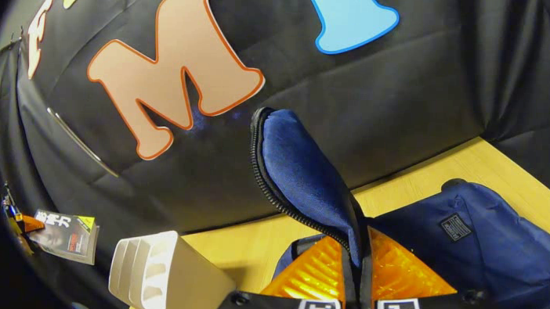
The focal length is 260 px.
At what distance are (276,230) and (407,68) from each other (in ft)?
1.774

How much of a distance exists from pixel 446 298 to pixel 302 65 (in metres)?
0.433

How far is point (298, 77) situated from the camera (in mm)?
432

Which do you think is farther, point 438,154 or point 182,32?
point 438,154

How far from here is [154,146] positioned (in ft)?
1.845

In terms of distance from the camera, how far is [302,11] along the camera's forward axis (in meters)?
0.366

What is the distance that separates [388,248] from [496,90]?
1.706 feet

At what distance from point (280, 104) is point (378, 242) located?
1.270 feet

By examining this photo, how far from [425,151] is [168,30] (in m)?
0.623

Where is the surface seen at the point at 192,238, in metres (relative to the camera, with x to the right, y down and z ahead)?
(-0.312, 0.333, 0.813)

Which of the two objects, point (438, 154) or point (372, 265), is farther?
point (438, 154)

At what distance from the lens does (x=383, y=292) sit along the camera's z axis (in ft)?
0.265

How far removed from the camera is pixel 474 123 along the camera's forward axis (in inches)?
16.73

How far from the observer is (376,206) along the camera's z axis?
487mm

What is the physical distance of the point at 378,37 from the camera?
366 millimetres

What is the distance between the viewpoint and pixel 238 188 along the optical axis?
0.617m

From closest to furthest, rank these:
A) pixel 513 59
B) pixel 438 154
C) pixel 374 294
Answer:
pixel 374 294
pixel 513 59
pixel 438 154

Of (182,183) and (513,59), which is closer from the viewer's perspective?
(513,59)

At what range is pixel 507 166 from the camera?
1.095 feet

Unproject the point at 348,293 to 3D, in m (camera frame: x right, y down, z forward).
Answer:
(0.023, 0.065, 0.084)

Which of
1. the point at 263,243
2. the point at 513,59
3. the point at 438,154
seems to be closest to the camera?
the point at 513,59

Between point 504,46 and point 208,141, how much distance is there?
67.6 centimetres

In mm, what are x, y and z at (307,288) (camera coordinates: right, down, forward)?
(8, 65, 94)
